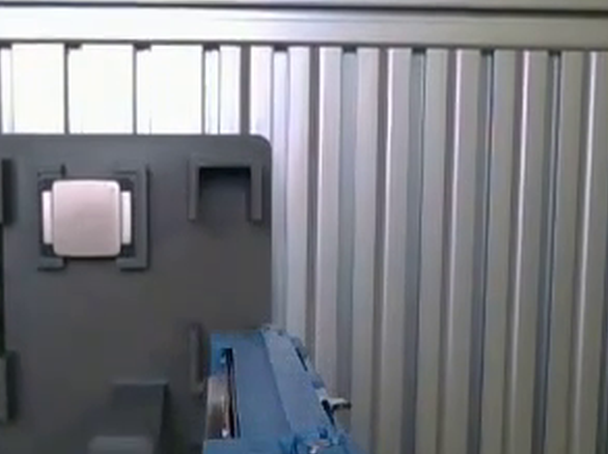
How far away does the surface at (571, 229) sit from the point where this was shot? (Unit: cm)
50.0 cm
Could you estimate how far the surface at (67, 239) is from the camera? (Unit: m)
0.437 m
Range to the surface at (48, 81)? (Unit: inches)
17.8 in
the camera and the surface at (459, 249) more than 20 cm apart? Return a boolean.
true
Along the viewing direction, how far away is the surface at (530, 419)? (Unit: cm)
49.9 cm
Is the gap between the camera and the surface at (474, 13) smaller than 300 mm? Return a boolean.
false
